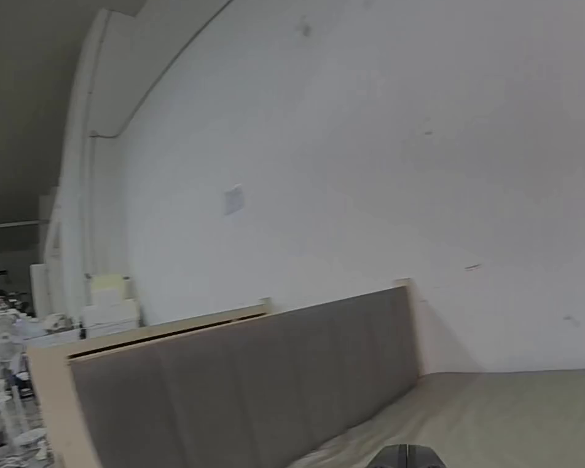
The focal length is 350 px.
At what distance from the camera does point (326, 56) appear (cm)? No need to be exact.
About 168cm.
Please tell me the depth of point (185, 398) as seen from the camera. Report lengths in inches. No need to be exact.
About 24in.
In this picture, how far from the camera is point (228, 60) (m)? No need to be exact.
About 2.35m.
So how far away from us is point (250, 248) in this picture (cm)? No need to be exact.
About 205cm.
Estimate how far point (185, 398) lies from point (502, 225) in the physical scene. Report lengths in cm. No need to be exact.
About 109cm.
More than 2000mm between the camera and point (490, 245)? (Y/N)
N.
